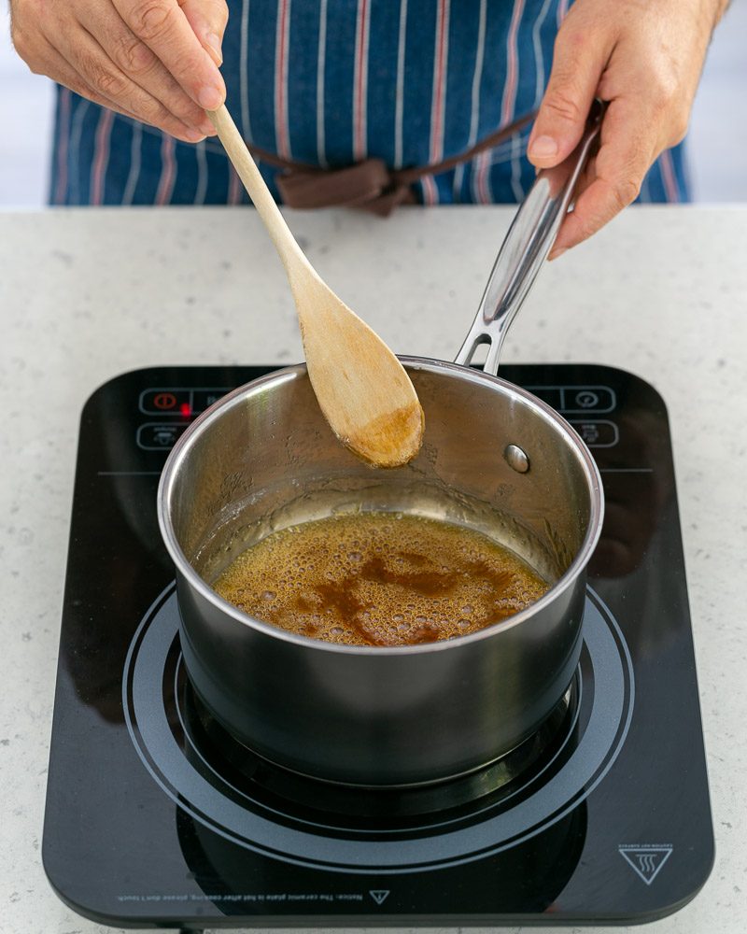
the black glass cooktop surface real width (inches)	10
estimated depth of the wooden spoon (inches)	31
